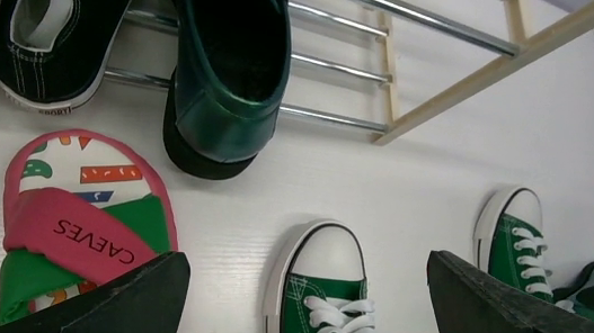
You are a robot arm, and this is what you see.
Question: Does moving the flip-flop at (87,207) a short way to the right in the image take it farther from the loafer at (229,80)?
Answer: no

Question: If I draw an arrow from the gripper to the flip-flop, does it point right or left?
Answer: left

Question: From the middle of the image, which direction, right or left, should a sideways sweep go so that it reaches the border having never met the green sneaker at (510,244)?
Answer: left

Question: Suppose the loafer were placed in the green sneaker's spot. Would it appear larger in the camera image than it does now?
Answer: no

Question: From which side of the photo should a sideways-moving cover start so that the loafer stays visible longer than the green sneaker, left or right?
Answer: right

